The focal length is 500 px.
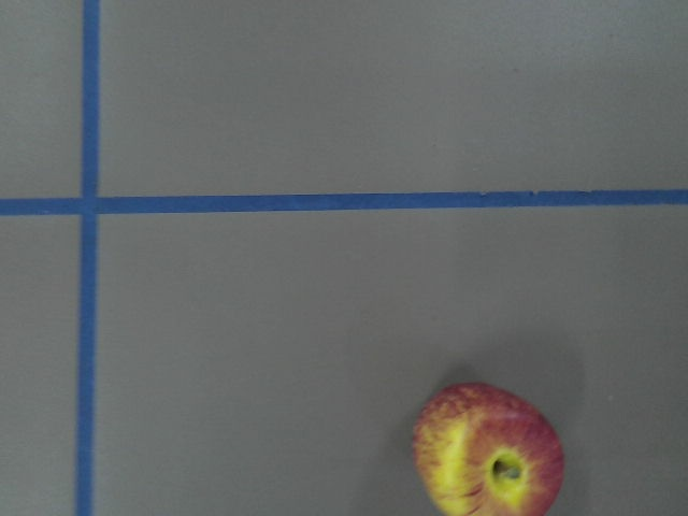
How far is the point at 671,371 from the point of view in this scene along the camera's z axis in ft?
1.014

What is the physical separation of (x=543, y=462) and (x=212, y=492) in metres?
0.183

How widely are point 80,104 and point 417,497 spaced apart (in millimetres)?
303

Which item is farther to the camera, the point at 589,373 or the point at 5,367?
the point at 589,373

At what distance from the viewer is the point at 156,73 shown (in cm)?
29.5

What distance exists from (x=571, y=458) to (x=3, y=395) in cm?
33.4

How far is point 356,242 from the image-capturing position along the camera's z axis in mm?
299

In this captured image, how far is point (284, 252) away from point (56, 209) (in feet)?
0.436

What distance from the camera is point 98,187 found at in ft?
0.950

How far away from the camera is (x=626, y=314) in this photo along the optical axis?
309mm

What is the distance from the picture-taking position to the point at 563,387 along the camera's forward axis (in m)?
0.304

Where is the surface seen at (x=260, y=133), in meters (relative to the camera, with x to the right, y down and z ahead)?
(-0.050, -0.076, 0.297)

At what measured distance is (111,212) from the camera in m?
0.289

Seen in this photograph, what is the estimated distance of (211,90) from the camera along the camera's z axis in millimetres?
296

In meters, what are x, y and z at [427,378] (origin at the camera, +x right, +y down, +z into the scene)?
(0.049, 0.070, 0.298)

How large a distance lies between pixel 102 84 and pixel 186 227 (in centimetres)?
9.7

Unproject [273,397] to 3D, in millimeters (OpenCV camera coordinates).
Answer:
(-41, 79, 292)

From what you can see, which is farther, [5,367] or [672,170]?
[672,170]

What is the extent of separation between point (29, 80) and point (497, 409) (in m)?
0.320

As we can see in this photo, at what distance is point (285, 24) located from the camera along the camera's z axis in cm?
30.1

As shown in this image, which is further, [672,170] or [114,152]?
[672,170]
